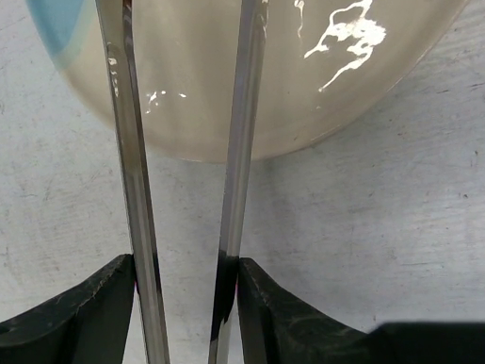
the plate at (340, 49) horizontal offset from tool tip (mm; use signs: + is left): -62
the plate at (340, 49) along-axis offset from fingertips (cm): 6.6
